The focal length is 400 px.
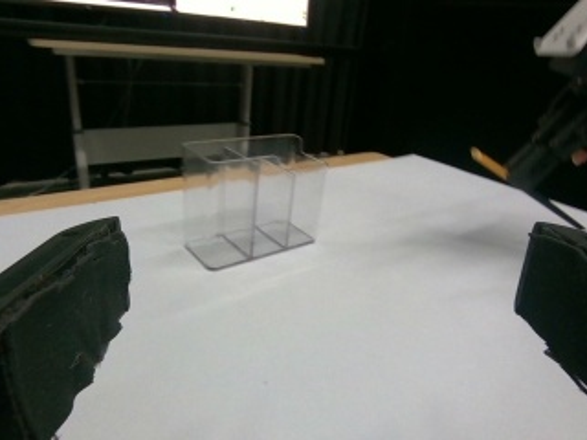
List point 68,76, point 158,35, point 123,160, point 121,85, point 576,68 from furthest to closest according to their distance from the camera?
point 121,85 → point 123,160 → point 68,76 → point 158,35 → point 576,68

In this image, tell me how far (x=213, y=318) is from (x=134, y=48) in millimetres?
1024

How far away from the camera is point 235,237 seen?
1.167ft

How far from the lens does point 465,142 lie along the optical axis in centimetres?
132.3

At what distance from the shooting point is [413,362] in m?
0.28

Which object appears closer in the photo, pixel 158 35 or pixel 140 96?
pixel 158 35

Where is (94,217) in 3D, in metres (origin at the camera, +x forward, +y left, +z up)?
(0.425, 0.216, 0.003)

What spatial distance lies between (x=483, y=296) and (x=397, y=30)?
4.618ft

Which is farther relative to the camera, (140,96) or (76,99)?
(140,96)

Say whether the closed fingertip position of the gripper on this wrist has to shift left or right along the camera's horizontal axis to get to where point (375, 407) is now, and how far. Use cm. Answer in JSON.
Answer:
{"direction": "right", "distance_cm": 4.2}

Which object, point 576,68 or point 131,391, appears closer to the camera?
point 131,391

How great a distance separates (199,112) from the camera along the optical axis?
2.23 metres

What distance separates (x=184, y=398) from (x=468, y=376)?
188mm

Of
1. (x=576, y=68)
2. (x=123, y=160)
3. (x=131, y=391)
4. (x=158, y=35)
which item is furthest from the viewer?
(x=123, y=160)

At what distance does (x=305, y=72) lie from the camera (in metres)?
2.58

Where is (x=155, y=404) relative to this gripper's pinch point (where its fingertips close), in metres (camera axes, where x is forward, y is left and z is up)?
(0.111, 0.086, -0.098)

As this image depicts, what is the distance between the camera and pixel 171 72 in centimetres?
204.3

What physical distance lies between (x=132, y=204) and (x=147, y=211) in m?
0.03

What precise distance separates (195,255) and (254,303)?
0.282 feet

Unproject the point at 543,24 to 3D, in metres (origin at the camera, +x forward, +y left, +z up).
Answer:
(1.043, -0.651, 0.509)

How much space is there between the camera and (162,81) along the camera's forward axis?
2036 mm

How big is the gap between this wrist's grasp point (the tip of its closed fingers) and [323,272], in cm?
26.6

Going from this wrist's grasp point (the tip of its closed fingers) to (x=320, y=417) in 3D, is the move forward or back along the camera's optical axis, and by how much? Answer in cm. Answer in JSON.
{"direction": "forward", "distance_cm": 11.6}

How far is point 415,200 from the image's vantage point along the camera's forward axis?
576 millimetres

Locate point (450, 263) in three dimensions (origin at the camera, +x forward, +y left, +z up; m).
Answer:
(0.417, -0.163, -0.045)

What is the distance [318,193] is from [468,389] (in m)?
0.21

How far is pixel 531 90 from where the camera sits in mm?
1098
